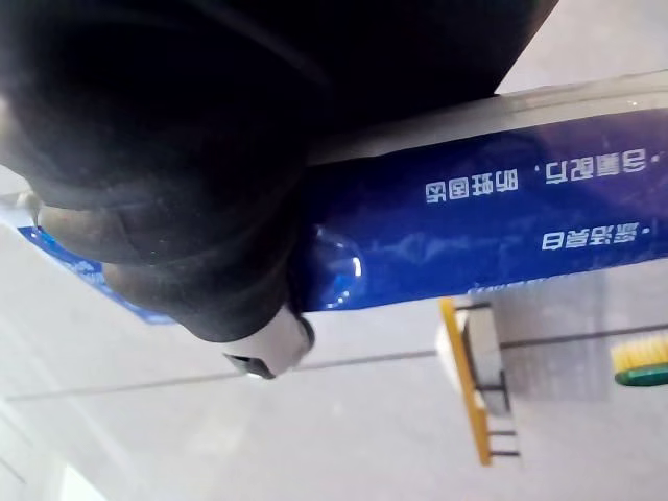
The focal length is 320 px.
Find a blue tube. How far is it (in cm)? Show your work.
Pixel: (491, 223)
Endpoints: (471, 138), (497, 285)
Size in the image = √((497 - 471)² + (285 - 138)²) = 149 px
Actual size ≈ 3.8 cm
Depth = focal length · actual size / size in the image = 320 · 3.8 / 149 = 8.2 cm
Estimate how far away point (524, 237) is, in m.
0.082
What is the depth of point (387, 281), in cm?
8.8
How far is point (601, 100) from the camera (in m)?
0.077
